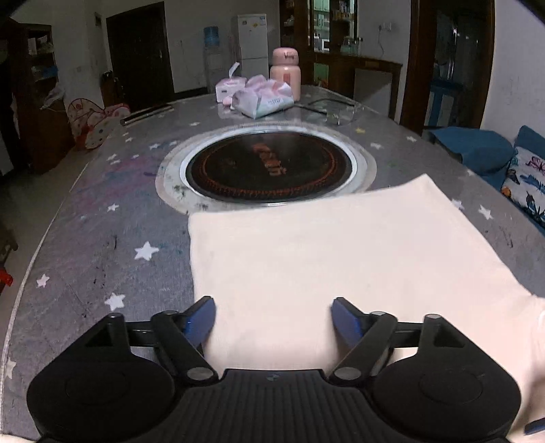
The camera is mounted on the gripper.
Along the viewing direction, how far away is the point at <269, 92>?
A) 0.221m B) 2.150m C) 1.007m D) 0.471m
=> D
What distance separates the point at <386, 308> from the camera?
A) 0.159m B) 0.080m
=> A
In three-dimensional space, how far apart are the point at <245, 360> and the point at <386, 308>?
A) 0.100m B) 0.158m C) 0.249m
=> A
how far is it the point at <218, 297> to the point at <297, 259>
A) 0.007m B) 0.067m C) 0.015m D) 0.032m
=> B
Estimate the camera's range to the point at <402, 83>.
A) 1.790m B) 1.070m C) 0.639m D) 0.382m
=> A
